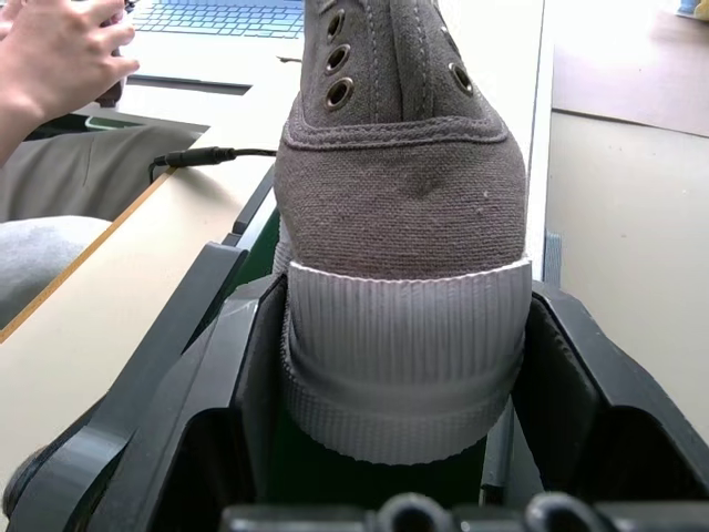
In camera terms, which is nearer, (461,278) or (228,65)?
(461,278)

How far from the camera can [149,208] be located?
24.5 centimetres

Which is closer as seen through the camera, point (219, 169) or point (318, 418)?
point (318, 418)

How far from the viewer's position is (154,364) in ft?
0.355

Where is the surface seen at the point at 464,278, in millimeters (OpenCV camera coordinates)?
(18, 2, 70)

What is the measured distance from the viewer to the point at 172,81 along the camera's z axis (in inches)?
18.05

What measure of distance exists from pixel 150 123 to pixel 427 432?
0.470m

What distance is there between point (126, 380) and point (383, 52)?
95 millimetres

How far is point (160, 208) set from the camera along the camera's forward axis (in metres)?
0.245

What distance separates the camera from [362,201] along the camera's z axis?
0.075 meters

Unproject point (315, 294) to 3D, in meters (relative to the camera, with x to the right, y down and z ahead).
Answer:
(-0.006, 0.004, 0.073)

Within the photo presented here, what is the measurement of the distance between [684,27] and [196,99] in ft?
1.442

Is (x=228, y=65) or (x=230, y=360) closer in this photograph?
(x=230, y=360)

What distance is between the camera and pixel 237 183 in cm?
25.3

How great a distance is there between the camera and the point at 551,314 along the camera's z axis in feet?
0.245

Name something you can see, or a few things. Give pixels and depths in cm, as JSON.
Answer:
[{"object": "grey sneaker", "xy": [401, 188], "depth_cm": 7.4}]

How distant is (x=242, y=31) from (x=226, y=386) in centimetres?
53.3

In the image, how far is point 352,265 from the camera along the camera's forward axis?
0.238 ft
